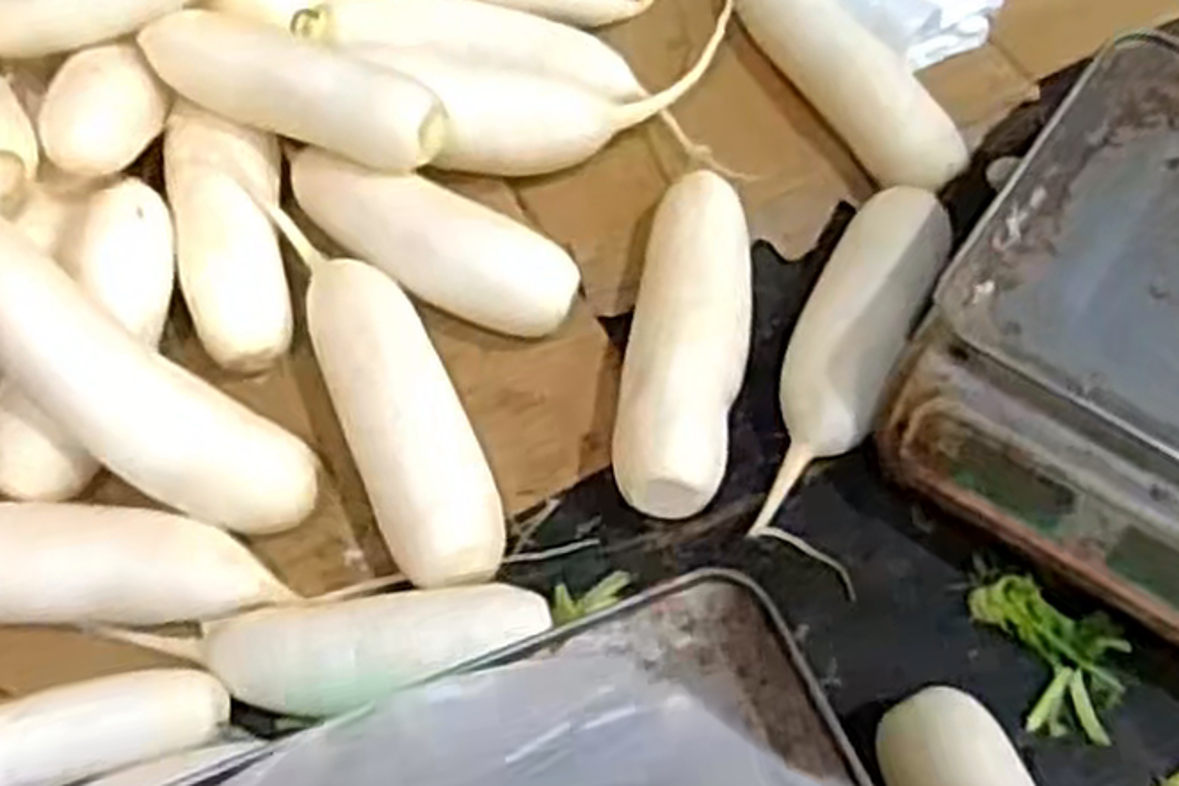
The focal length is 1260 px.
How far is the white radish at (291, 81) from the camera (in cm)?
68.6
